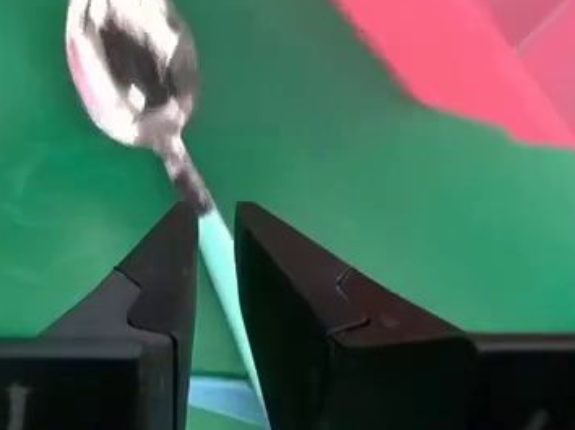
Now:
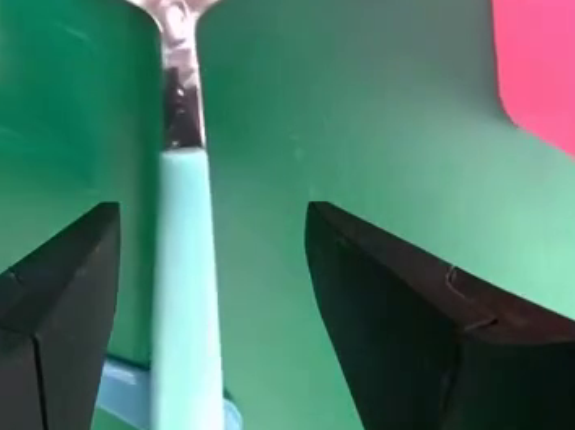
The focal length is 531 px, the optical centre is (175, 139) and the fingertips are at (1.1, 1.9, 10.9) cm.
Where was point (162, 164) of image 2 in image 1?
[199, 227]
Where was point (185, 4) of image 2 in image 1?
[165, 132]
